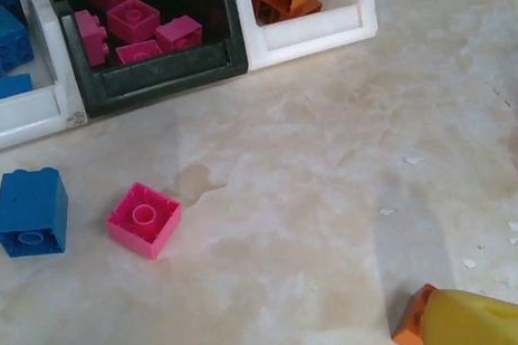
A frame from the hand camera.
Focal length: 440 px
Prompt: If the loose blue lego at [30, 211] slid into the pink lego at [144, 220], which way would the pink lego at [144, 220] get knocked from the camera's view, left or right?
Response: Right

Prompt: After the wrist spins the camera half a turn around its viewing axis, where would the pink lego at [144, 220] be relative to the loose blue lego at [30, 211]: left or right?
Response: Left

